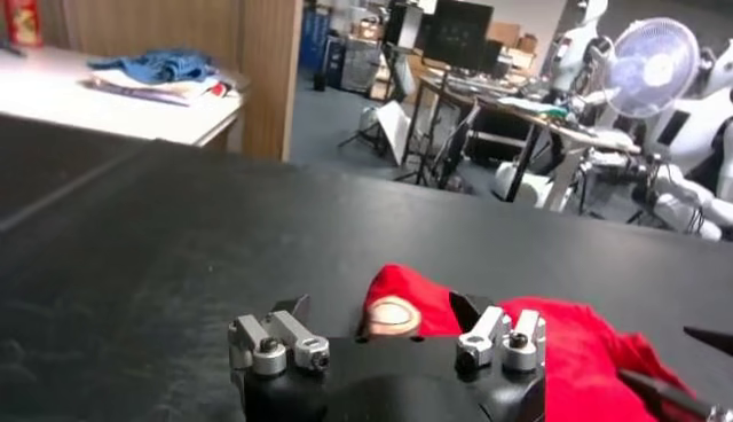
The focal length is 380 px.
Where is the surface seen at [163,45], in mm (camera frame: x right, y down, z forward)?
(-656, -537, 1203)

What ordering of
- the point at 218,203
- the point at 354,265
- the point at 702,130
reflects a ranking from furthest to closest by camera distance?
the point at 702,130
the point at 218,203
the point at 354,265

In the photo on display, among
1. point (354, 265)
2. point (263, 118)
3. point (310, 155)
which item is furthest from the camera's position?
point (310, 155)

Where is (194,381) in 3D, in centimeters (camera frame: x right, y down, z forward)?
(-10.8, 10.6, 23.5)

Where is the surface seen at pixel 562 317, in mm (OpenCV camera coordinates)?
(173, 92, 330)

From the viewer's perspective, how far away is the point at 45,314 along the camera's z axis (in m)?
0.256

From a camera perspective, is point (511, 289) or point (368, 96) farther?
point (368, 96)

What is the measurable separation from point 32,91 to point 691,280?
112.3cm

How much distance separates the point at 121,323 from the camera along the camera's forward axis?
0.262 meters

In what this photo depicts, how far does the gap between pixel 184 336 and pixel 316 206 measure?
0.830 feet

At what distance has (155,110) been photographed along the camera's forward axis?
72.3 cm

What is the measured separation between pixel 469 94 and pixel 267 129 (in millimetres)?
1639

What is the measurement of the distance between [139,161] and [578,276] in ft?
1.930

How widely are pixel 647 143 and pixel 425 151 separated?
1.118 metres

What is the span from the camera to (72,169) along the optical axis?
44.3cm

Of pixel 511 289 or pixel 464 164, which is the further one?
pixel 464 164

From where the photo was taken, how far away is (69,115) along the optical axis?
0.605 m

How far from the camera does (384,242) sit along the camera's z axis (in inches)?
17.50

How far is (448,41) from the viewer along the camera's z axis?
6.775 ft

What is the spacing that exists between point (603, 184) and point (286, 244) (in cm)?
367.2

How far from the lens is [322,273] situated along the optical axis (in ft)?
1.203

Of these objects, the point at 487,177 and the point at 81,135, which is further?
the point at 487,177

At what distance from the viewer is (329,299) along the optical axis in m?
0.334
